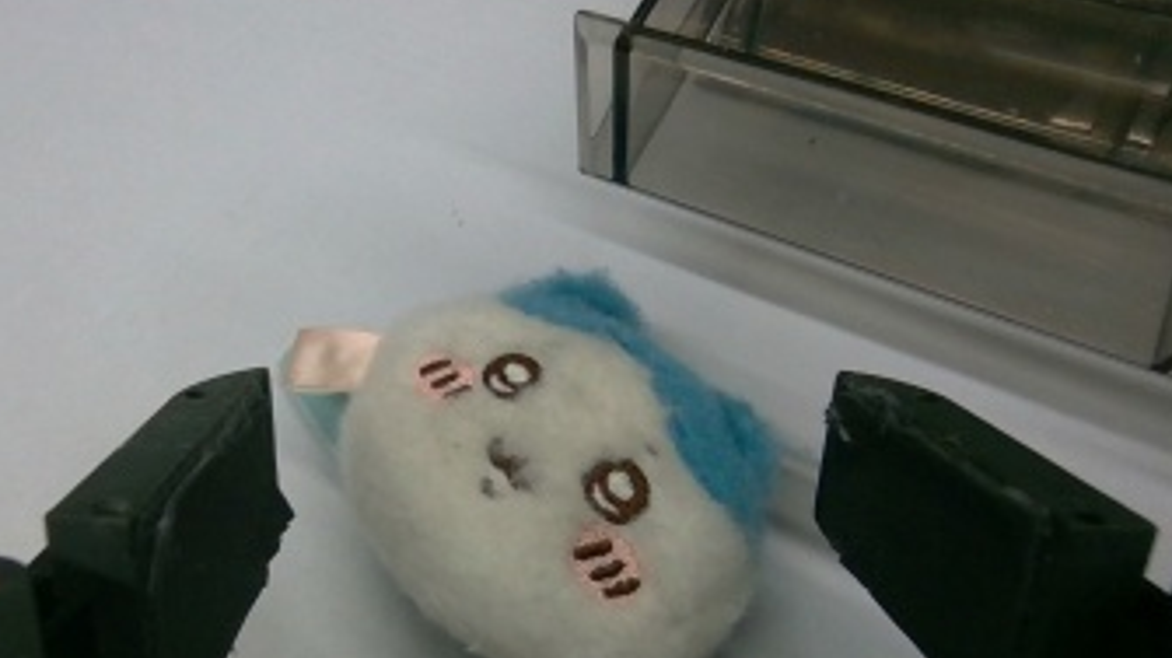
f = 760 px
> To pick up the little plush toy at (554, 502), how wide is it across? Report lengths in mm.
Around 63 mm, I'd say.
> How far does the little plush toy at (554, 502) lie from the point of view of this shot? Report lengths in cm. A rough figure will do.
The little plush toy at (554, 502) sits about 9 cm away.
